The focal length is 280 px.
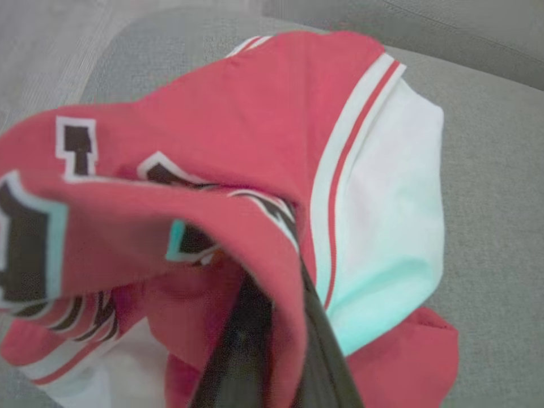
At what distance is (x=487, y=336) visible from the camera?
223mm

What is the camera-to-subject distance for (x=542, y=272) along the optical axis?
0.258 metres

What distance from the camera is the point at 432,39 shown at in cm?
50.6

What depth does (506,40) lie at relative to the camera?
610 millimetres

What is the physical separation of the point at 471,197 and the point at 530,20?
696mm

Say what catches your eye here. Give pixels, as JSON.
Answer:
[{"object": "red fabric", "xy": [230, 112]}]

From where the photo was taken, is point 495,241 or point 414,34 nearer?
point 495,241

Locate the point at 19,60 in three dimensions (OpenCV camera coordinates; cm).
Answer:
(-58.8, -33.4, 65.0)

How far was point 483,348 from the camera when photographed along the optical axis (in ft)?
0.713

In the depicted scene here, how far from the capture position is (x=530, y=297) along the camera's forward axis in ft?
0.815

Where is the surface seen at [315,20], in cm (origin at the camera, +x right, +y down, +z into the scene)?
(7.4, -30.5, 47.0)

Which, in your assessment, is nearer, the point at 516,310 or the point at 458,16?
the point at 516,310

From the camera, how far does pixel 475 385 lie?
20.3 centimetres

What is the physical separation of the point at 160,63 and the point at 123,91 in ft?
0.166

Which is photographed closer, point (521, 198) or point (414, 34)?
point (521, 198)

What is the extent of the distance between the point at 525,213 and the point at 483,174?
5.6 cm

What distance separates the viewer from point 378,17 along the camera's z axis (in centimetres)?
48.2

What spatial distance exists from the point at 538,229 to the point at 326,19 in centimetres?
41.9
